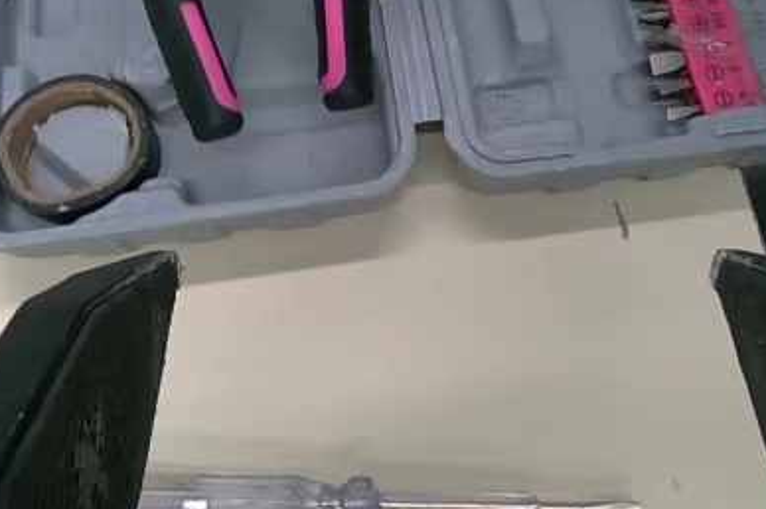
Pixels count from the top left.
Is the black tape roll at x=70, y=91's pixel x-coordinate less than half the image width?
yes
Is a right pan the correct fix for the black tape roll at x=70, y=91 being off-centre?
no
